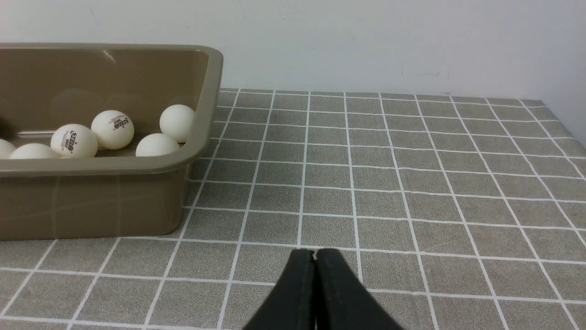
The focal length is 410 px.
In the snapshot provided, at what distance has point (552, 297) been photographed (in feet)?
0.991

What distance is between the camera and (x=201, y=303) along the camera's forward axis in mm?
287

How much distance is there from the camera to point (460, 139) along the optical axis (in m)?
0.483

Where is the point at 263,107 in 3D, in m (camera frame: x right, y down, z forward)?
(-0.049, -0.084, 0.532)

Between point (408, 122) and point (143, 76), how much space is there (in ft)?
1.021

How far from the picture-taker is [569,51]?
21.55 inches

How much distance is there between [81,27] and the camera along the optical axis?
1.712 feet

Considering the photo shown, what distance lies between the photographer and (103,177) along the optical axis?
282 mm

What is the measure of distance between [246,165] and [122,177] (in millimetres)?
157

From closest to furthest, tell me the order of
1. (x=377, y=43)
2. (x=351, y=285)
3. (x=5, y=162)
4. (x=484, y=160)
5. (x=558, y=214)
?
1. (x=351, y=285)
2. (x=5, y=162)
3. (x=558, y=214)
4. (x=484, y=160)
5. (x=377, y=43)

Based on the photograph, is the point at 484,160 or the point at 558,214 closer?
the point at 558,214

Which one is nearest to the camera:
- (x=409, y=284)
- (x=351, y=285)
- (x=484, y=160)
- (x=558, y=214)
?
(x=351, y=285)

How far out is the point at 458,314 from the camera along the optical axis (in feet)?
0.942

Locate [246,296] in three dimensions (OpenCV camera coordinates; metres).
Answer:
(-0.039, 0.087, 0.294)

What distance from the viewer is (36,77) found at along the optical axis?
43.5cm

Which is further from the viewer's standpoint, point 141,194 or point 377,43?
point 377,43

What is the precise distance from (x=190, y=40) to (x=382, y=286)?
399 millimetres

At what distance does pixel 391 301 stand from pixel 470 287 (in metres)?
0.062

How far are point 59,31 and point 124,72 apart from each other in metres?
0.159

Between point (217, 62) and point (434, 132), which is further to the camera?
point (434, 132)

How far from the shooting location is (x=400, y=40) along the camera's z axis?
54.0 centimetres

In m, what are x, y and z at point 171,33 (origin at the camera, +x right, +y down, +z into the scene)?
(-0.165, -0.177, 0.531)

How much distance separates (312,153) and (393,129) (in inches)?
4.55
